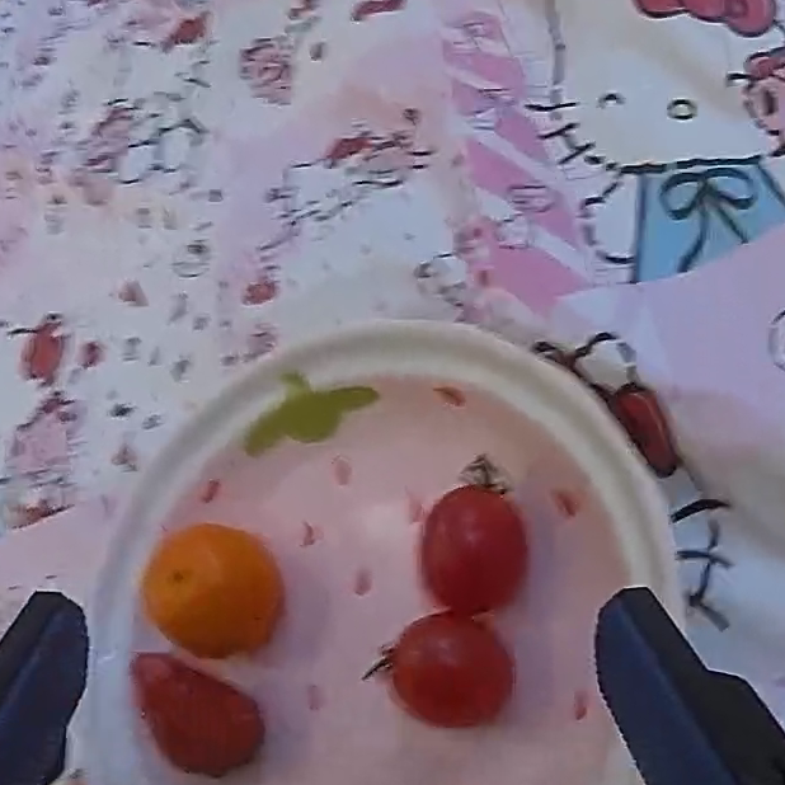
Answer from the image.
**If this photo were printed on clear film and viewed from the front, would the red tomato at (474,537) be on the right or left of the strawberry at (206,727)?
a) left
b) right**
b)

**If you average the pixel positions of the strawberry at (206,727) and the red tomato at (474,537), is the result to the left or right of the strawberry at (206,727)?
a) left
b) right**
b)

